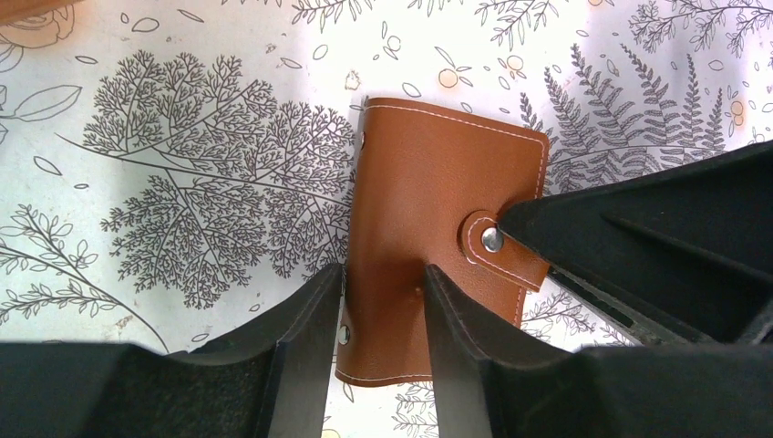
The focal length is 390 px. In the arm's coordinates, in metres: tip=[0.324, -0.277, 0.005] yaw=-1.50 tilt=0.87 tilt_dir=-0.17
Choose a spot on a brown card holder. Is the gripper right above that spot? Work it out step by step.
Brown card holder: at (452, 164)
Where the gripper would land: (382, 272)
Error right in the picture ≈ 0.027 m
Error up in the picture ≈ 0.041 m
Picture right, in the arm's axes = (cos(yaw), sin(yaw)) = (cos(-1.50), sin(-1.50)) = (0.071, -0.997)
Picture up, in the arm's axes = (-sin(yaw), cos(yaw)) = (0.997, 0.071)
Move = error right × picture right + error up × picture up = 0.027 × (0.071, -0.997) + 0.041 × (0.997, 0.071) = (0.043, -0.024) m
Target = tip + move = (0.324, -0.277) + (0.043, -0.024) = (0.367, -0.301) m
Length of the move = √(0.043² + (-0.024)²) = 0.049 m
Lined up (within 0.02 m)? 0.049 ≥ 0.02, so no
